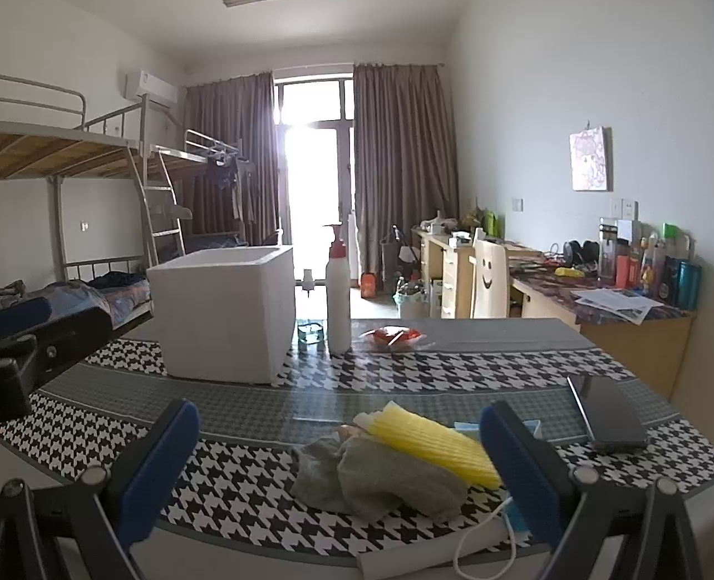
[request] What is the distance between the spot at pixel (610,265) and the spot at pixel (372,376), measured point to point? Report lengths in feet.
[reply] 3.7 ft
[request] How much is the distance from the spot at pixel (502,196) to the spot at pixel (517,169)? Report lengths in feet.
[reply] 1.1 ft
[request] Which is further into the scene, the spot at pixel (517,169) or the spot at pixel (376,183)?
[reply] The spot at pixel (376,183)
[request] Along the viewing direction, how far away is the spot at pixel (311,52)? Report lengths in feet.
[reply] 11.3 ft
